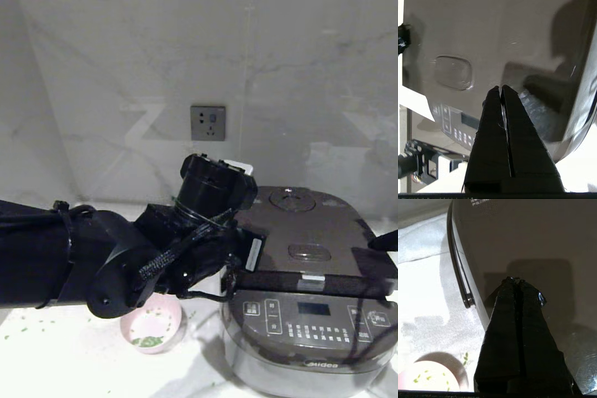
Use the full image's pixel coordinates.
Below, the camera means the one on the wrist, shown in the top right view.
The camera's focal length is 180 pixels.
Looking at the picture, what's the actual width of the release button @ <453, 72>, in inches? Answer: About 1.7 in.
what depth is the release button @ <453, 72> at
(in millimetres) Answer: About 232 mm.
